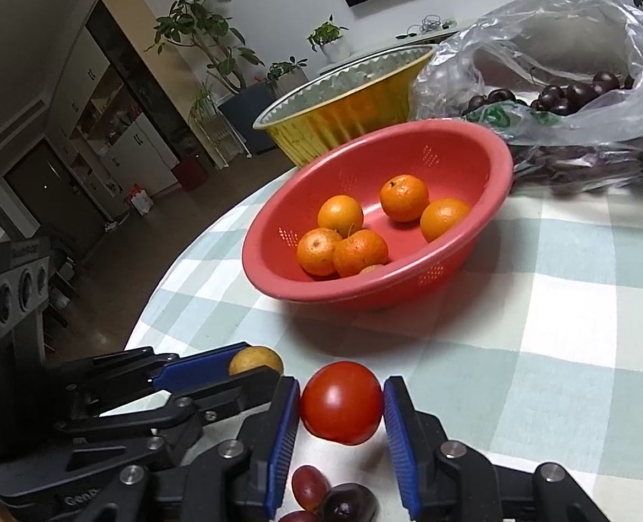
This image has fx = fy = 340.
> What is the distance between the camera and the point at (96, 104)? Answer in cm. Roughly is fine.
311 cm
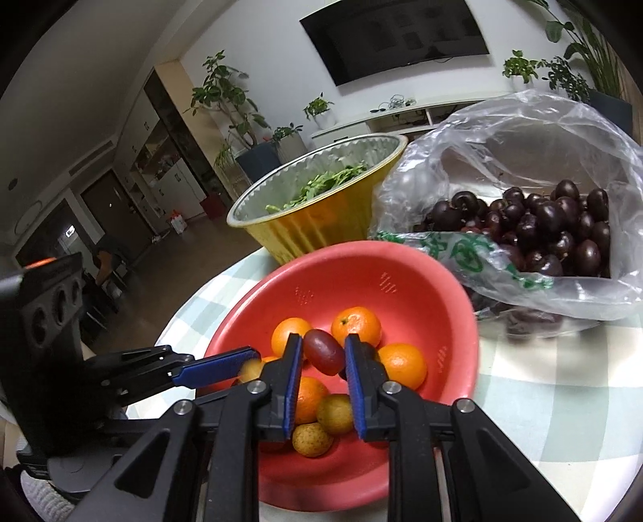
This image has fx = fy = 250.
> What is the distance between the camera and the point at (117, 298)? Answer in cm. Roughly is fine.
289 cm
